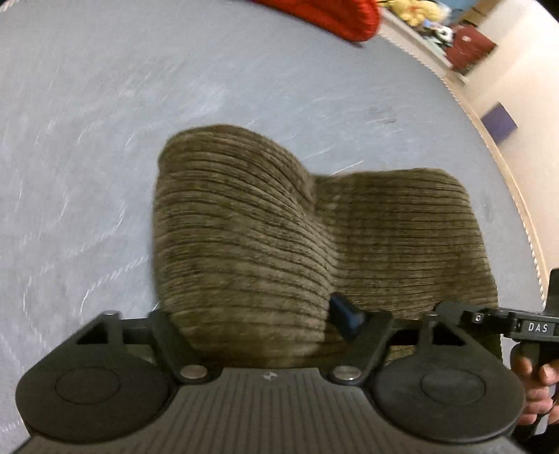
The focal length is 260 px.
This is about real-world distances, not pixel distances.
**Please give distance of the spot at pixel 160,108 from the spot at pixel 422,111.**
28.1 inches

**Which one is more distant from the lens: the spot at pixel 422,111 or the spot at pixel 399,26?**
the spot at pixel 399,26

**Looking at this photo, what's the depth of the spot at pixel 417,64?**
40.6 inches

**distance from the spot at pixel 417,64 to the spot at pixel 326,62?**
39.5 inches

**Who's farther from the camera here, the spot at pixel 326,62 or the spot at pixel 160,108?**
the spot at pixel 326,62

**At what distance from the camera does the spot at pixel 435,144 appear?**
21.4 inches

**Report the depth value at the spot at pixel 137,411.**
1.6 inches

